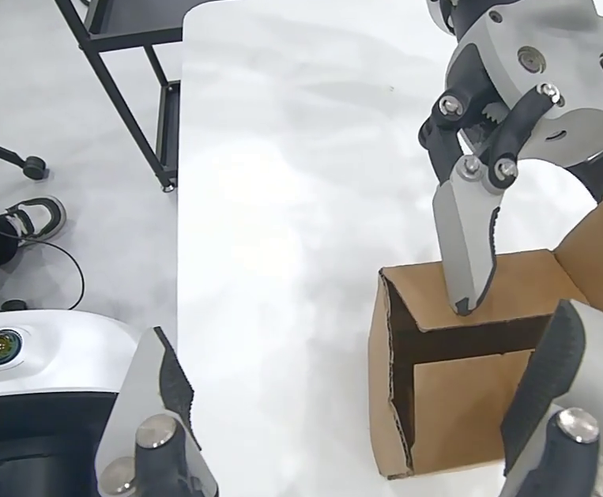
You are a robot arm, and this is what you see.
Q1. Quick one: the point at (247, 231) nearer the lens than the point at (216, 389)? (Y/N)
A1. N

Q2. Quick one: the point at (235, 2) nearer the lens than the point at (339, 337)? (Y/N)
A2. N

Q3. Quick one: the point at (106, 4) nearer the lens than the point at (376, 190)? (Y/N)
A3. N

